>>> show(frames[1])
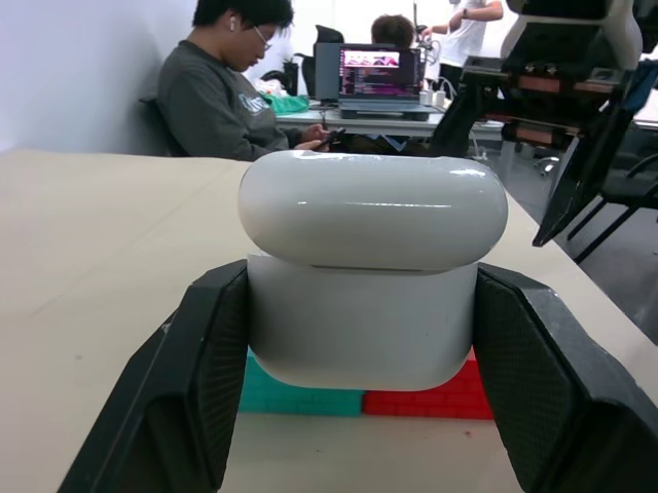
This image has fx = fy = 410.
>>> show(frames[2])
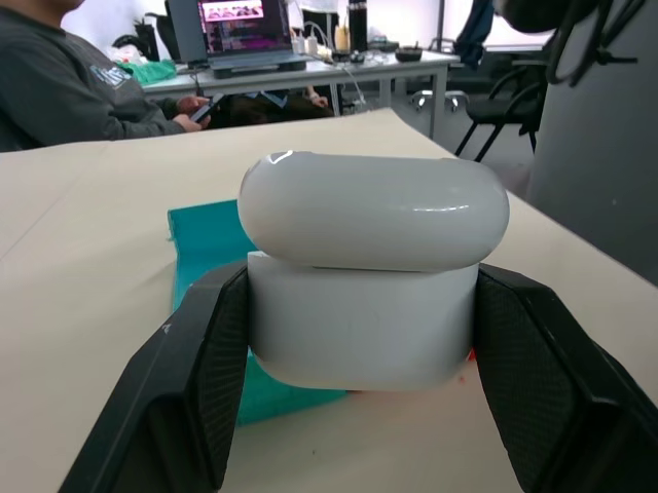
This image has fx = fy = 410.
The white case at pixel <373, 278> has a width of 5.0 centimeters.
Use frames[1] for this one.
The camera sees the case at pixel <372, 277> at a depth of 8.1 centimeters.
